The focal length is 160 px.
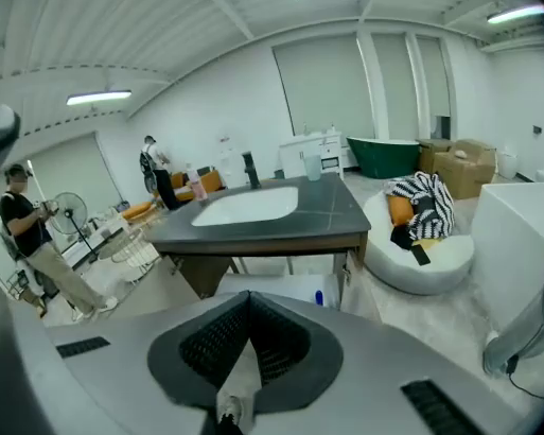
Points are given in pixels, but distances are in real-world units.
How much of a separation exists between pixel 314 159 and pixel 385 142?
7.009 feet

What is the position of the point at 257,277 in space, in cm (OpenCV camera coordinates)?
(-8.6, 36.6, 93.6)

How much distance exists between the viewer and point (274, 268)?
1.23 meters

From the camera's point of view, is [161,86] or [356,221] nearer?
[356,221]

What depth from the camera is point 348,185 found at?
2.33m

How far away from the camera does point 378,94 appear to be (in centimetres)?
204.6

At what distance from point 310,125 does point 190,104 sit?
2462 mm

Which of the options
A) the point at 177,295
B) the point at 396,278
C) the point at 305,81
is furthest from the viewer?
the point at 305,81

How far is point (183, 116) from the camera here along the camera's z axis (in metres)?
2.76

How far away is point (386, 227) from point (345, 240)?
2.891 ft

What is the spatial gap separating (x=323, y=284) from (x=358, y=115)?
116.76 inches

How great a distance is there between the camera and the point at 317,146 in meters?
2.33

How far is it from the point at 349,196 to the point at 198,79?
3641 mm

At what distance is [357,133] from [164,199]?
387.9 cm

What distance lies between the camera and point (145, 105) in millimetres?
2641

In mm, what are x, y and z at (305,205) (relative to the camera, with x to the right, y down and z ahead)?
(109, -39, 510)

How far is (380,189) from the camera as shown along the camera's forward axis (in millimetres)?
1990

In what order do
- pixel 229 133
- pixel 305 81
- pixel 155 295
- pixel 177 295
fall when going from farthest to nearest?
pixel 229 133 > pixel 305 81 > pixel 177 295 > pixel 155 295

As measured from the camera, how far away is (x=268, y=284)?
0.87 metres

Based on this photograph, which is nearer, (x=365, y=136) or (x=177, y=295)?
(x=177, y=295)

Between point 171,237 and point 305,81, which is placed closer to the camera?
point 171,237

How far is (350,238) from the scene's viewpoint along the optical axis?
384 mm

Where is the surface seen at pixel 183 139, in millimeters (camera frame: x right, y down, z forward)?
(-1946, -1771, 3044)
